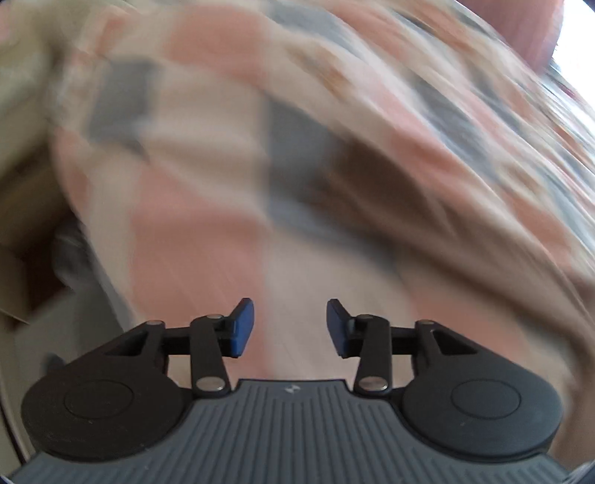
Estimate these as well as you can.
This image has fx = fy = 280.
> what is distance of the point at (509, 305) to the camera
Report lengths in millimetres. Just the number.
218
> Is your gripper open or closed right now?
My gripper is open, with a gap between its two fingers.
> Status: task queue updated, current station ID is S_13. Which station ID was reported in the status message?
The reported station ID is S_13.
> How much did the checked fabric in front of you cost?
I can't tell from the picture what the fabric cost.
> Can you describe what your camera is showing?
I see a blurry checked fabric in pink, cream and grey spread out in front of my black gripper with blue fingertips, with a brownish shape on the right and some pale and grey items on the left.
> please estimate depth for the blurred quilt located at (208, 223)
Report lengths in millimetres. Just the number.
236
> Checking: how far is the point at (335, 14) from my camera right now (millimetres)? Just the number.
357
